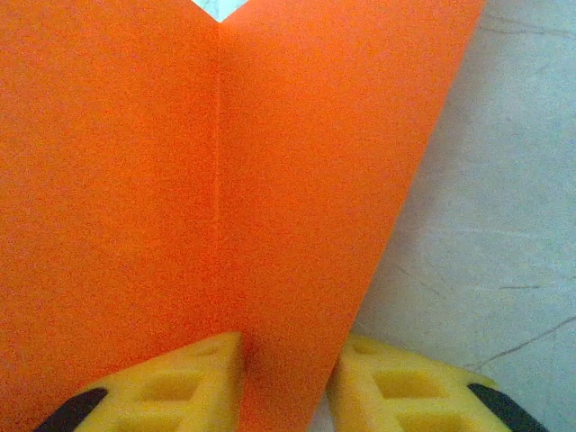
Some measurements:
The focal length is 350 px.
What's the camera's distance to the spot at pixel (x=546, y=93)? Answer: About 6.4 centimeters
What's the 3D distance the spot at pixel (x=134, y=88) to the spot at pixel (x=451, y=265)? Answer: About 7.8 centimeters
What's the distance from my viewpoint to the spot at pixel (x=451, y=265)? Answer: About 7.6 centimeters
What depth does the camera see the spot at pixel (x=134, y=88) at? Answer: About 7.5 centimeters
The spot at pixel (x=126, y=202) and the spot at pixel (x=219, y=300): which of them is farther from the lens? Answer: The spot at pixel (x=219, y=300)
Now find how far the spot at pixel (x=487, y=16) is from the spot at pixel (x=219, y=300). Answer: About 9.1 centimeters
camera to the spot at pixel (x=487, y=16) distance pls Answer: About 6.8 centimeters
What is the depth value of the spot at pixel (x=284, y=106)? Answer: About 8.2 centimeters
